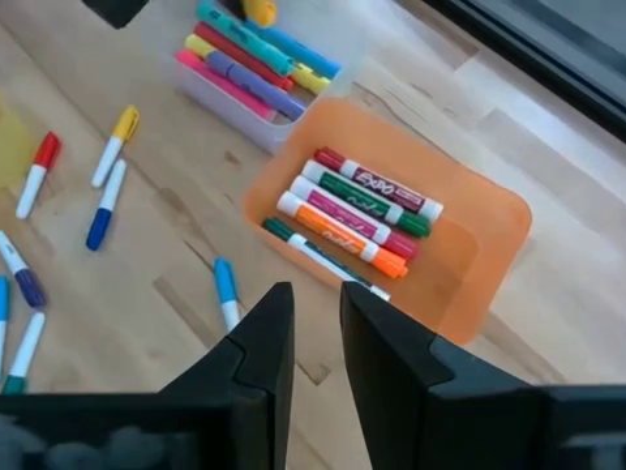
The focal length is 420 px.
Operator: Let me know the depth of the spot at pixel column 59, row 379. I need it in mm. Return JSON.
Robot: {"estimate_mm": 324}
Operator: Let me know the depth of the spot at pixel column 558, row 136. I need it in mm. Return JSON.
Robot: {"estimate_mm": 414}
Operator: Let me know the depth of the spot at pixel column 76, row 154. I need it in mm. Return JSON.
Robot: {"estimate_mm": 392}
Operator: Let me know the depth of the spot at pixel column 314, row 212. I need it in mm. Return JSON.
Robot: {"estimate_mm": 359}
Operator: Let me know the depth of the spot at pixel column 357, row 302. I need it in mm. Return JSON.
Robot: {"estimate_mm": 93}
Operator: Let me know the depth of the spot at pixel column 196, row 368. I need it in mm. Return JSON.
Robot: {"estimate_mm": 63}
